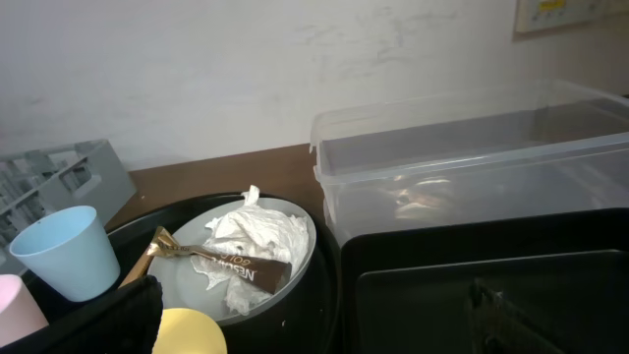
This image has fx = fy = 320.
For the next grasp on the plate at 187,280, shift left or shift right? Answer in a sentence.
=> To reach the plate at 187,280, the hand has to go left.
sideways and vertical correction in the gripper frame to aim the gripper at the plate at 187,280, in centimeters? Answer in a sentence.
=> The in-plane displacement from the gripper axis to the plate at 187,280 amounts to 13.7 centimeters to the left and 17.6 centimeters down.
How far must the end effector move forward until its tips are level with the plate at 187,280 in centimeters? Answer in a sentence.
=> Projected onto the approach axis, the distance from the fingertips to the plate at 187,280 comes to 19.5 centimeters.
